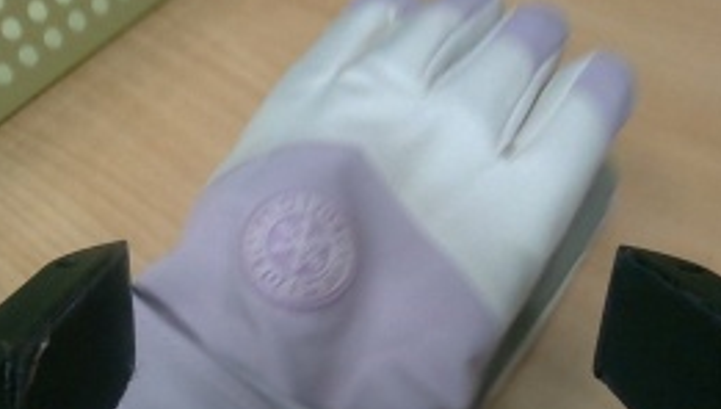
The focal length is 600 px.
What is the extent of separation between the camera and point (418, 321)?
0.467ft

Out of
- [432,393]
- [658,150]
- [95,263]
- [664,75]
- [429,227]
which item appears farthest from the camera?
[664,75]

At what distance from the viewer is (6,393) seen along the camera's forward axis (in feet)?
0.190

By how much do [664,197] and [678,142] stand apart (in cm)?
2.9

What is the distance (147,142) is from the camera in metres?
0.269

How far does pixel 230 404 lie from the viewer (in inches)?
5.02

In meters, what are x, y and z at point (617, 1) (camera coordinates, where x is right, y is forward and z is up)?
(0.121, 0.306, 0.096)

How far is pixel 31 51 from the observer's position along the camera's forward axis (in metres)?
0.276

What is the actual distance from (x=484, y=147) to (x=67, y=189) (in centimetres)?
18.5

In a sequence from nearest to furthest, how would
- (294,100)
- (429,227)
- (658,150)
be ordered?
1. (429,227)
2. (294,100)
3. (658,150)

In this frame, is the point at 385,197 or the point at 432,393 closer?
the point at 432,393

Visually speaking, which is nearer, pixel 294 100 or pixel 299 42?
pixel 294 100

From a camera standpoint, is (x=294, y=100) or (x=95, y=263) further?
(x=294, y=100)

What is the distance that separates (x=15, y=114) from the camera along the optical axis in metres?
0.284

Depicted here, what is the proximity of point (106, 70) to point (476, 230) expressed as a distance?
227mm

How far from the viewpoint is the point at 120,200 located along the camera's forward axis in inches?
9.85

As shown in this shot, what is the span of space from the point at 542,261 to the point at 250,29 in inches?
8.44

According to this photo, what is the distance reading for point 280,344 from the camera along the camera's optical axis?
134mm

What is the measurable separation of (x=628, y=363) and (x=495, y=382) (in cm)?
10.2

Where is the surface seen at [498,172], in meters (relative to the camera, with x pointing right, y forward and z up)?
(0.036, 0.163, 0.008)

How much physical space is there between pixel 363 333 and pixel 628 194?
143mm

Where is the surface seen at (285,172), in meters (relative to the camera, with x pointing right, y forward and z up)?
(-0.020, 0.156, 0.008)

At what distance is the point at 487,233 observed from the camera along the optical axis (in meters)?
0.153
